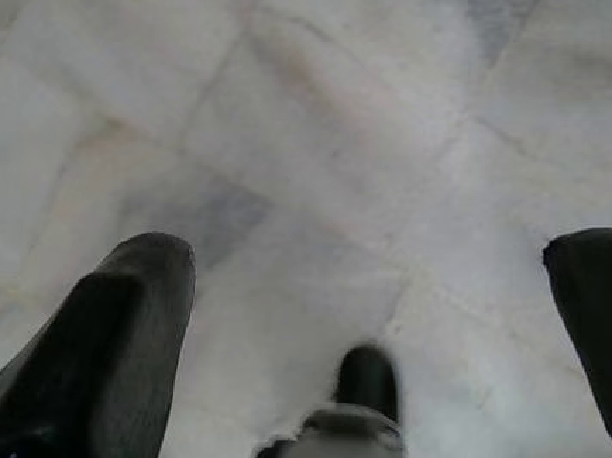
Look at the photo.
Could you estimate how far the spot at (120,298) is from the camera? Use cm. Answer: 7 centimeters
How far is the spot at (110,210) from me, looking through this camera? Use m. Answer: 0.69 meters
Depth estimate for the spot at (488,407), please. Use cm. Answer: 64 centimeters
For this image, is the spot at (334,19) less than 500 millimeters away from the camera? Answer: No
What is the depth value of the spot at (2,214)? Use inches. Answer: 28 inches
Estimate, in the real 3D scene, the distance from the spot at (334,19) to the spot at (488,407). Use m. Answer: 0.48 meters
